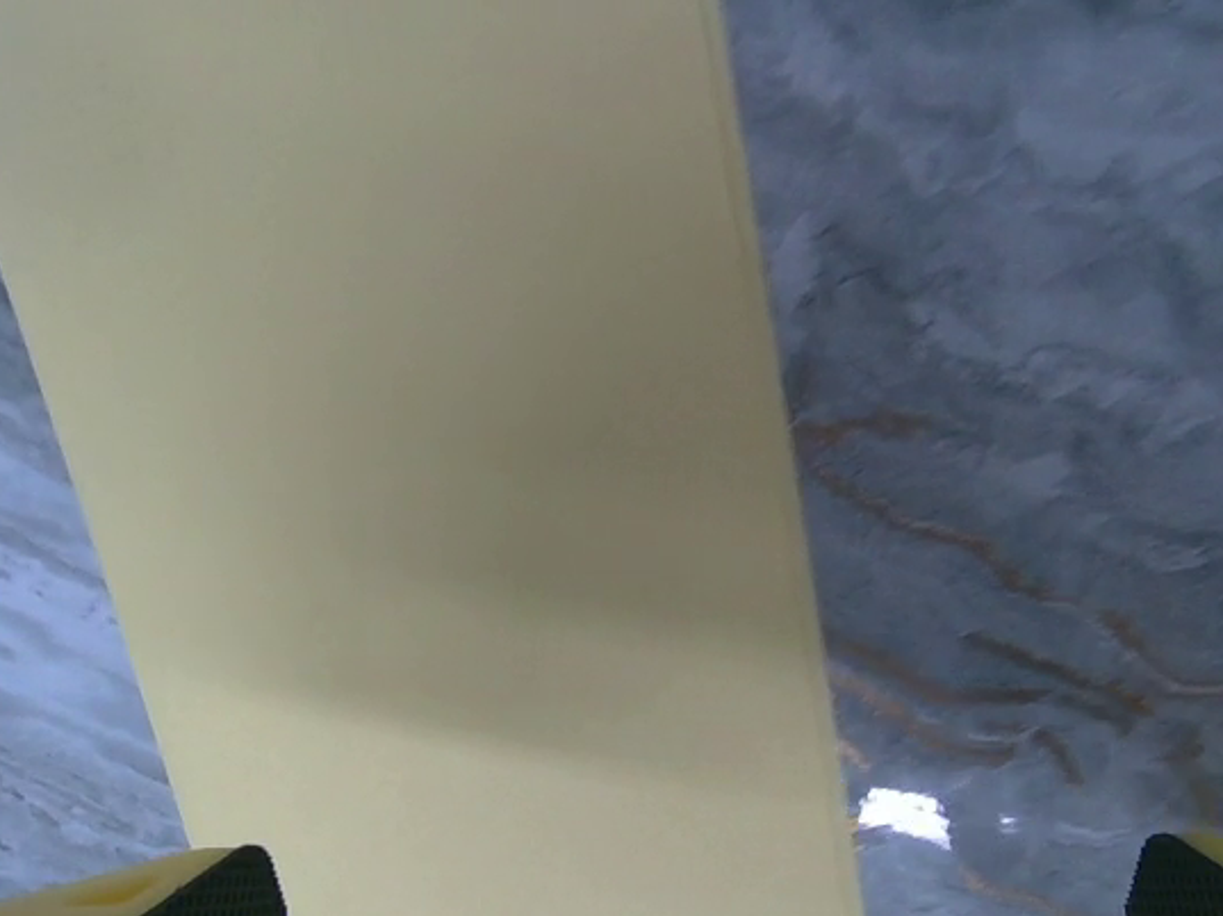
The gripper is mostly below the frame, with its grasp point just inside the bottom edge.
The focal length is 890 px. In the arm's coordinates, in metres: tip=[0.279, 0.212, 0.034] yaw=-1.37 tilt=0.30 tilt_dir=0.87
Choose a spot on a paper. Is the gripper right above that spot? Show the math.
Paper: at (388, 290)
Where the gripper would land: (738, 786)
Gap right in the image ≈ -0.041 m
Gap up in the image ≈ 0.063 m
Image right, in the arm's axes = (cos(yaw), sin(yaw)) = (cos(-1.37), sin(-1.37)) = (0.199, -0.980)
Image up, in the arm's axes = (-sin(yaw), cos(yaw)) = (0.980, 0.199)
Move = gap right × image right + gap up × image up = -0.041 × (0.199, -0.980) + 0.063 × (0.980, 0.199) = (0.054, 0.053) m
Goal = tip + move = (0.279, 0.212) + (0.054, 0.053) = (0.333, 0.265) m
Distance to move = √(0.054² + 0.053²) = 0.076 m
Lined up (within 0.02 m)? 0.076 ≥ 0.02, so no
